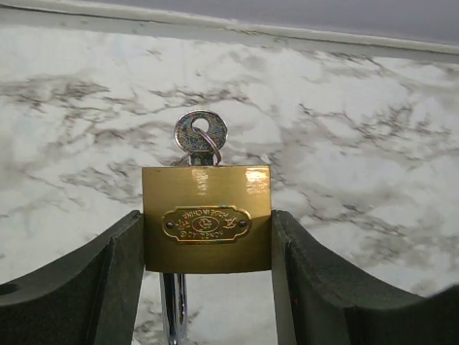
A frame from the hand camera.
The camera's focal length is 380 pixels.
[request] I'm wondering whether the rectangular brass padlock at pixel column 207, row 215 is less wide than 11 centimetres. Return a boolean.
[reply] True
[request] The rectangular brass padlock at pixel column 207, row 215 is how far from the camera, in cm?
[reply] Somewhere near 13.6 centimetres.
